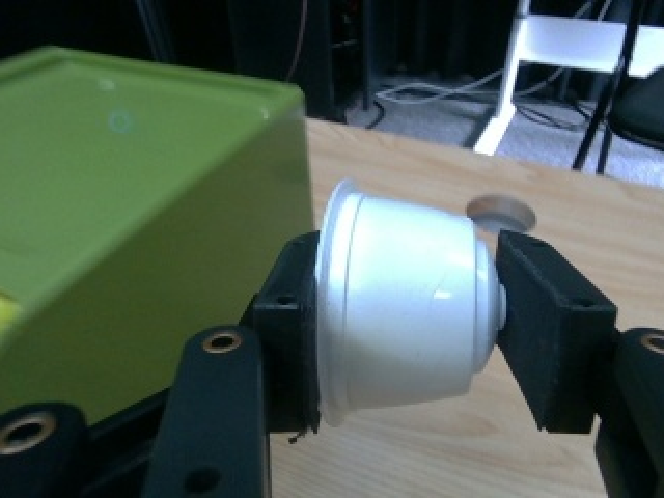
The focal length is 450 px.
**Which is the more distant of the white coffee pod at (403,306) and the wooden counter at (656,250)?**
wooden counter

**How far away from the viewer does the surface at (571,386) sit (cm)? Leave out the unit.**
7.0

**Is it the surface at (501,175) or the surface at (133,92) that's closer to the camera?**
surface at (133,92)

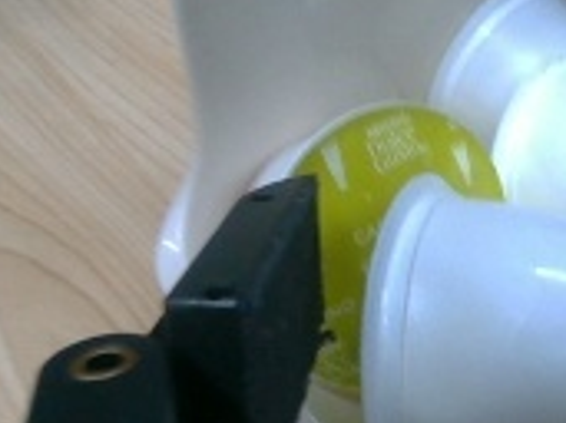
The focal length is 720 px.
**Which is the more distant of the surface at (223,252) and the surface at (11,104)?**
surface at (11,104)

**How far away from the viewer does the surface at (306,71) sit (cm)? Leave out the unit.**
13.6

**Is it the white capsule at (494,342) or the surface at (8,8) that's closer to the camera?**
white capsule at (494,342)

